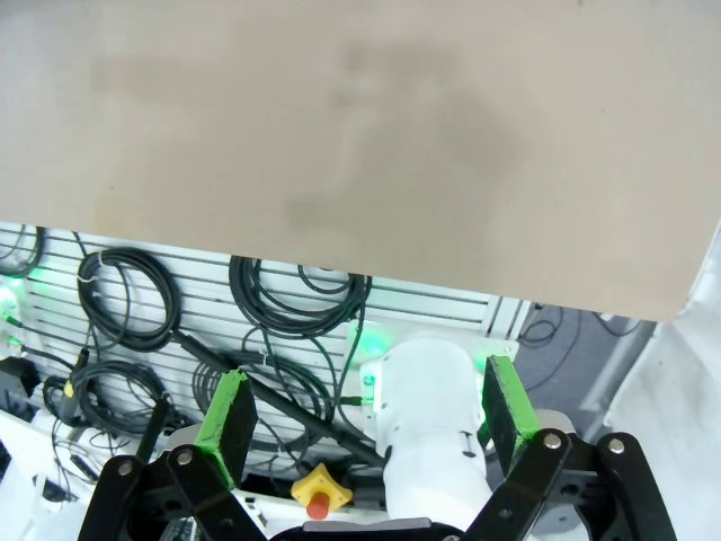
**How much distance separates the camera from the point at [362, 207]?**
The camera sees the point at [362, 207] at a depth of 0.322 m.

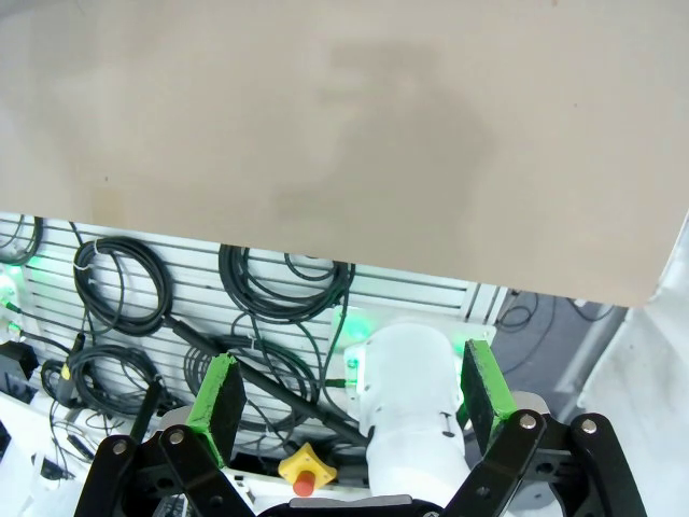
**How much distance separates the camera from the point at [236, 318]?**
The camera sees the point at [236, 318] at a depth of 0.566 m.

